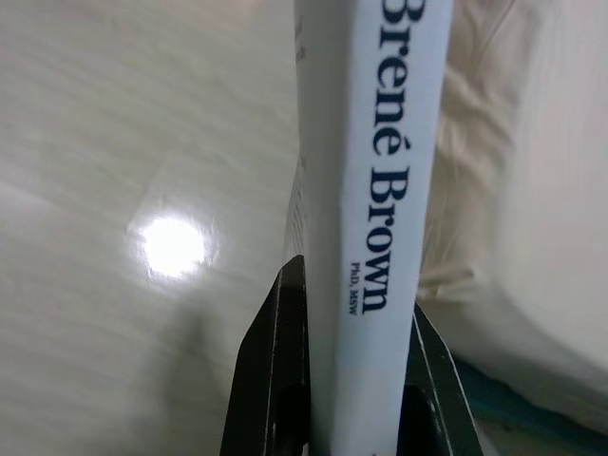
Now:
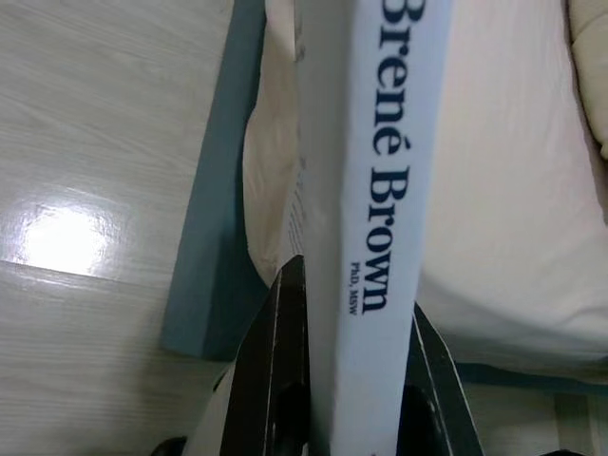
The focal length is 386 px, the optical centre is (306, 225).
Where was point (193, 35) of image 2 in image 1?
hidden
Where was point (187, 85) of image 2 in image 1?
hidden
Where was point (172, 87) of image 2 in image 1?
hidden
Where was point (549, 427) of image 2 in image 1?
out of view
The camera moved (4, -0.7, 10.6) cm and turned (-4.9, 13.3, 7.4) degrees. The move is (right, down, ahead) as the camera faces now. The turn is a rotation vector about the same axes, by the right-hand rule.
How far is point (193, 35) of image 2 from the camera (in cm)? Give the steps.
Same point in image 1: hidden, so can't triangulate
Estimated depth ≈ 61.7 cm
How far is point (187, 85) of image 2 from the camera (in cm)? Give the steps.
Same point in image 1: hidden, so can't triangulate
Estimated depth ≈ 58.1 cm
